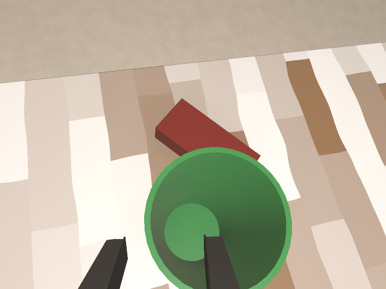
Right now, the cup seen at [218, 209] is 13.0 centimeters from the gripper tips.
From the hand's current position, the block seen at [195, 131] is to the right.
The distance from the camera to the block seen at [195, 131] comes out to 25.2 centimeters.
